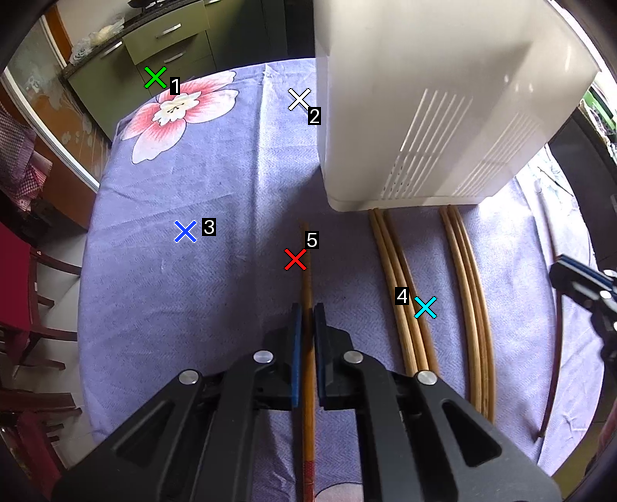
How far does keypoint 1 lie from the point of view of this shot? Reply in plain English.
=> 94.1 centimetres from the camera.
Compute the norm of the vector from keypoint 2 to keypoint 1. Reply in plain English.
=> Roughly 153.1 centimetres in a straight line.
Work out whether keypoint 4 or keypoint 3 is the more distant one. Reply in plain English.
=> Keypoint 3 is deeper.
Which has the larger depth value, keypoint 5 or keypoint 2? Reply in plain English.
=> The farther one is keypoint 2.
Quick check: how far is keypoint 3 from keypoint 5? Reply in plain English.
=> Around 8.1 centimetres, point to point.
